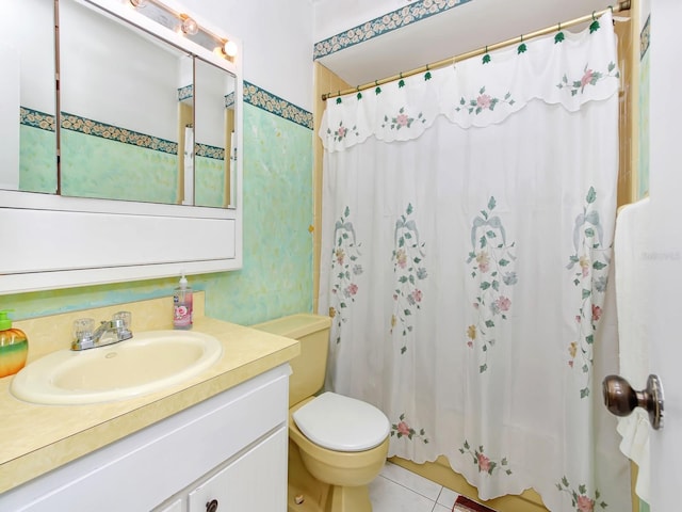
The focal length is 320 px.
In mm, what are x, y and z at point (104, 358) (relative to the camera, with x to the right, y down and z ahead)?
(-705, 307, 950)

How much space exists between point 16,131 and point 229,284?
0.84m

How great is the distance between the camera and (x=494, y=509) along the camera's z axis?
1.44m

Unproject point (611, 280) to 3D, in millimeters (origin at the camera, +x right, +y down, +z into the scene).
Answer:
(1008, 90, 1188)

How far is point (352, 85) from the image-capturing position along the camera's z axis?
213cm

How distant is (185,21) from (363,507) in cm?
206

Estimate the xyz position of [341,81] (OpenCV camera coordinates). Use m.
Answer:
(0.00, -1.12, 2.04)

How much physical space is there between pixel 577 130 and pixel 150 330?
1770 millimetres

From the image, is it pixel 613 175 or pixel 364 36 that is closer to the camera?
pixel 613 175

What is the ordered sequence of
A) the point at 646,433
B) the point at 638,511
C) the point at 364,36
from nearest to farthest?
the point at 646,433, the point at 638,511, the point at 364,36

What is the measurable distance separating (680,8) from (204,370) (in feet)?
3.49

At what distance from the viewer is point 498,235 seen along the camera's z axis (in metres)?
1.37

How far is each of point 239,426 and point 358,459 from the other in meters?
0.54

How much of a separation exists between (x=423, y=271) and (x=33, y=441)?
140 centimetres

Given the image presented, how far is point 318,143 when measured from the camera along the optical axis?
6.17 feet

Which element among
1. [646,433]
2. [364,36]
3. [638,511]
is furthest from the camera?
[364,36]

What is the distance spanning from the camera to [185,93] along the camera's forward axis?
1249mm

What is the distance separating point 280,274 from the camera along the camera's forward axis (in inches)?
66.9

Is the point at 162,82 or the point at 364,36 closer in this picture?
the point at 162,82

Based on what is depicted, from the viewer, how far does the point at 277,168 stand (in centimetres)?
164

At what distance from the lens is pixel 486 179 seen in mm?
1400

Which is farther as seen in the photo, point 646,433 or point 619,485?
point 619,485

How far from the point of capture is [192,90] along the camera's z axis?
49.8 inches
